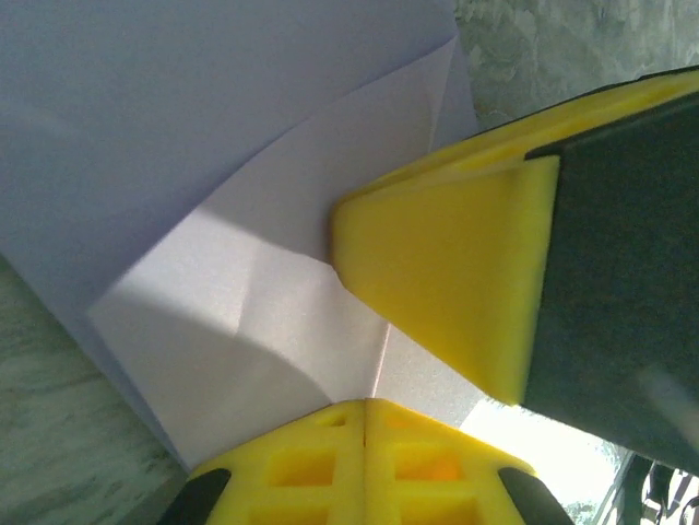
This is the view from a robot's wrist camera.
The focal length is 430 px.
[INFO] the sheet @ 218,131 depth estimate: 65 mm
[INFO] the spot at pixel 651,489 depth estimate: 299 mm
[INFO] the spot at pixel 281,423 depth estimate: 80 mm
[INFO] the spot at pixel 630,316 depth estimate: 54 mm
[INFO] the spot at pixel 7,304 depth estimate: 51 mm
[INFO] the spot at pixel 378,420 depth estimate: 79 mm
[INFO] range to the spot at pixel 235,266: 69 mm
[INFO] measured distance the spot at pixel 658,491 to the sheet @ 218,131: 376 mm
